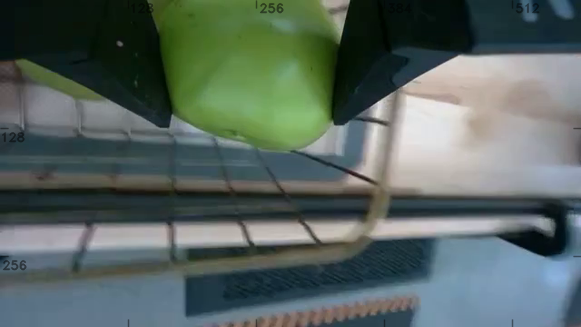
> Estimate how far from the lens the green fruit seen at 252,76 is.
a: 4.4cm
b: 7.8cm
b
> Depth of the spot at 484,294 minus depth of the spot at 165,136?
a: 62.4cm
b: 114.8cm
b
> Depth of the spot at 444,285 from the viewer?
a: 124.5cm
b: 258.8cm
a
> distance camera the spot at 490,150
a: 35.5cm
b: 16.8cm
a
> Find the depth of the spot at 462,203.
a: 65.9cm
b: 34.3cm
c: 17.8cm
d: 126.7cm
b
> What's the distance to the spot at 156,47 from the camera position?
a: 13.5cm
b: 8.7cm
b
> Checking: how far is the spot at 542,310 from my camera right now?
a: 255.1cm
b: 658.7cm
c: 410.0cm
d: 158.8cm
d
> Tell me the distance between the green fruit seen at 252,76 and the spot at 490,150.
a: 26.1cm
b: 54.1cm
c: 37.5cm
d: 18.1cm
c
